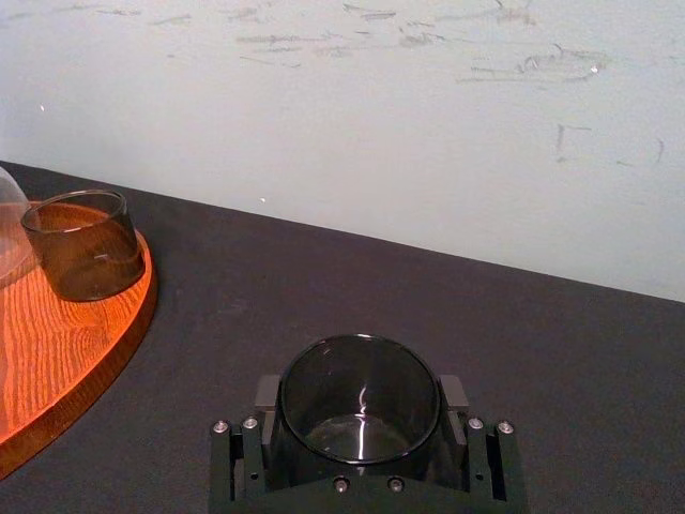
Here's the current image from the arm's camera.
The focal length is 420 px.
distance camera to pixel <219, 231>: 0.396 m
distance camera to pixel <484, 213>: 0.346 m
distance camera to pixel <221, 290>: 0.320 m
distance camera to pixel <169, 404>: 0.232 m
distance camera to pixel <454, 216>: 0.358 m
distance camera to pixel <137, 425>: 0.220 m
